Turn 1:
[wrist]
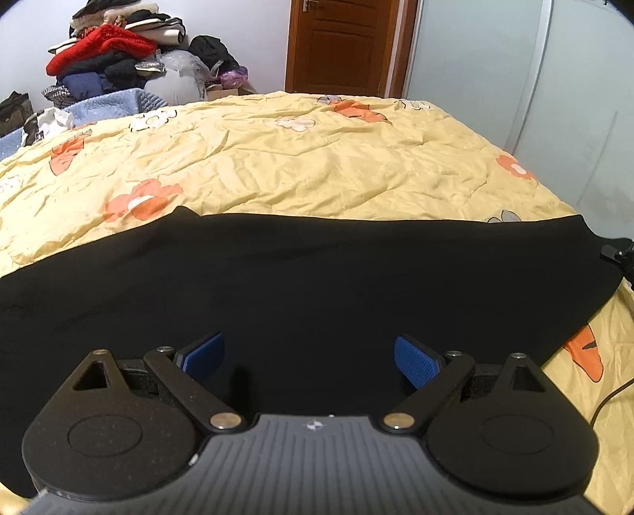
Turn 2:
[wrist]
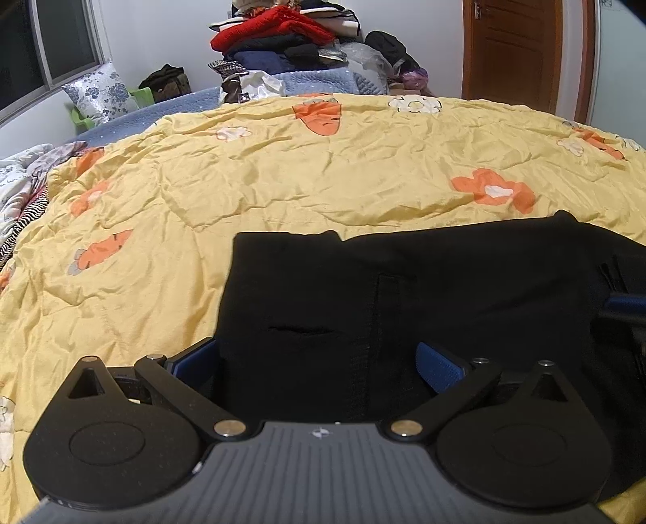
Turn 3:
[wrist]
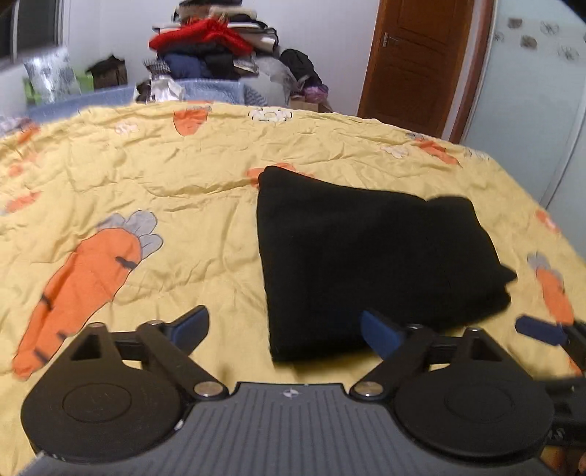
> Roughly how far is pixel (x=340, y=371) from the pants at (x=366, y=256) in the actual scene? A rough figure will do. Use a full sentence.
The Euclidean distance from pixel (x=340, y=371) to the pants at (x=366, y=256) measures 102 millimeters.
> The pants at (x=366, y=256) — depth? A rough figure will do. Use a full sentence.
From the viewpoint of this photo, the pants at (x=366, y=256) are 232 millimeters away.
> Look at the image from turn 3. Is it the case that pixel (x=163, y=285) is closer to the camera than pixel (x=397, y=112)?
yep
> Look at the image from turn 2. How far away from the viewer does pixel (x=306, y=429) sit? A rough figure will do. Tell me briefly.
The camera sees pixel (x=306, y=429) at a depth of 61 millimeters.
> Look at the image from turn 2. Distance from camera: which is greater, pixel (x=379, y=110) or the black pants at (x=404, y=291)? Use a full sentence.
Between pixel (x=379, y=110) and the black pants at (x=404, y=291), the object deeper in the scene is pixel (x=379, y=110).
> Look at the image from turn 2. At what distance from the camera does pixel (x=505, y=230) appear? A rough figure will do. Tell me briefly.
The picture puts pixel (x=505, y=230) at a depth of 203 millimeters.
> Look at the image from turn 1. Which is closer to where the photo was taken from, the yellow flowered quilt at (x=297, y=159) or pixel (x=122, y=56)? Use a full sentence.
Between the yellow flowered quilt at (x=297, y=159) and pixel (x=122, y=56), the one that comes first in depth is the yellow flowered quilt at (x=297, y=159).
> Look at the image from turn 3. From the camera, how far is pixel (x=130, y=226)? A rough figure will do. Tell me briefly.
The camera is separated from pixel (x=130, y=226) by 263 millimeters.
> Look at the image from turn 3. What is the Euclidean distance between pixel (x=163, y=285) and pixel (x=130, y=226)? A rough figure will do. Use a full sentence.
In the real scene, pixel (x=163, y=285) and pixel (x=130, y=226) are separated by 99 millimeters, point to point.
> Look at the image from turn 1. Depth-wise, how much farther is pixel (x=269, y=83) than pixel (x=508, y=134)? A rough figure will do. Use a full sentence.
Pixel (x=269, y=83) is more remote from the camera than pixel (x=508, y=134) by 1329 millimeters.
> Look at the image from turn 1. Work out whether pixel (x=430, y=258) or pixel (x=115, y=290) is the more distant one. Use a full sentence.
Of pixel (x=430, y=258) and pixel (x=115, y=290), the more remote from the camera is pixel (x=430, y=258).
